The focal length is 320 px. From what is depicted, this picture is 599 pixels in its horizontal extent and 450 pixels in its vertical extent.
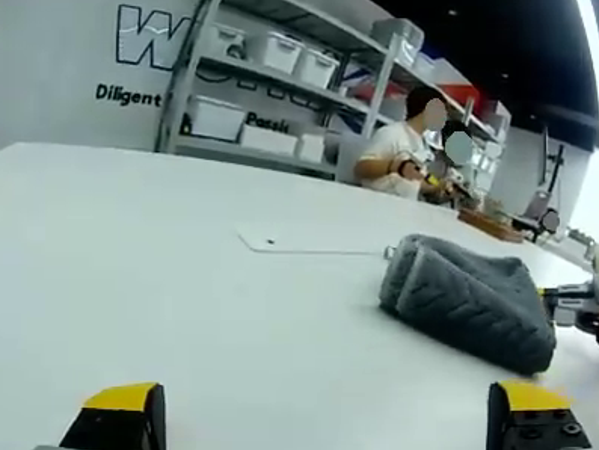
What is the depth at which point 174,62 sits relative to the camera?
211.6 centimetres

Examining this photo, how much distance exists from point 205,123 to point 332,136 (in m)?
1.21

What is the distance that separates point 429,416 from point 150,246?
27.3 cm

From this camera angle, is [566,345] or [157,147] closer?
[566,345]

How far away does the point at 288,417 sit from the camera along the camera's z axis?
143mm

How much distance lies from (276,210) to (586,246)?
391.5 centimetres

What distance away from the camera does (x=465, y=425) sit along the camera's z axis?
0.502 ft

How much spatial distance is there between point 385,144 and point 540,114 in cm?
482.3

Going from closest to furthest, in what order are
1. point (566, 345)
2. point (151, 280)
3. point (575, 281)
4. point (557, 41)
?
point (151, 280) → point (566, 345) → point (575, 281) → point (557, 41)

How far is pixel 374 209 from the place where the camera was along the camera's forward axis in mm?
846

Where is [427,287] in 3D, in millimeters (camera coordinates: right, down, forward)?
(111, 54, 258)

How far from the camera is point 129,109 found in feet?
6.80

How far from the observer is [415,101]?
1.63 meters

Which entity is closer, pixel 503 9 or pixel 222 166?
pixel 222 166

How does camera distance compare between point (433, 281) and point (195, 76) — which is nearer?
point (433, 281)

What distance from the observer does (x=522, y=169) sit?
15.546 feet

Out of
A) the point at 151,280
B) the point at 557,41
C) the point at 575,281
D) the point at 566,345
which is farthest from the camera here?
the point at 557,41

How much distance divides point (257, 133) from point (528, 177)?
16.394ft

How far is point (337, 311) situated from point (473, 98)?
13.355ft

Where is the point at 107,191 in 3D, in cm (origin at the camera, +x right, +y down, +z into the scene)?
(-27.8, -5.3, 40.3)

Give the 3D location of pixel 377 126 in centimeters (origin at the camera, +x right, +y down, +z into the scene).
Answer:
(78.0, -101.1, 307.5)

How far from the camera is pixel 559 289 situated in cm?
33.6

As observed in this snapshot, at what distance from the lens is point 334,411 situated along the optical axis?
0.15m
